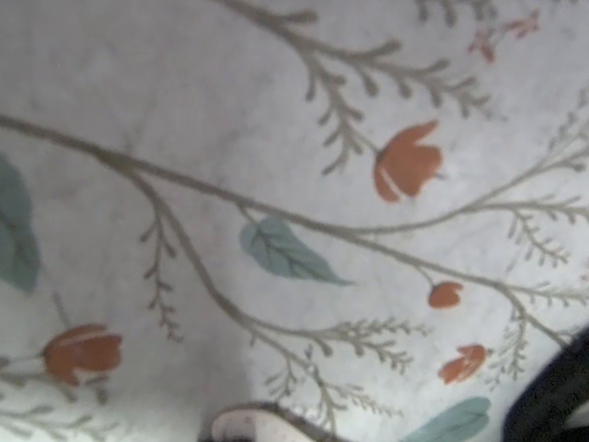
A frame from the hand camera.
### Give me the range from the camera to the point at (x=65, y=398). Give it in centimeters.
7.5

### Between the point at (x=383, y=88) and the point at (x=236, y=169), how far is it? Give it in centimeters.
2.1

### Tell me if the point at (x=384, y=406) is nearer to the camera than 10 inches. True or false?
true

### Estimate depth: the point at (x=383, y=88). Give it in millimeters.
64

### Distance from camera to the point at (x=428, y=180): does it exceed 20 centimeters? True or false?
false

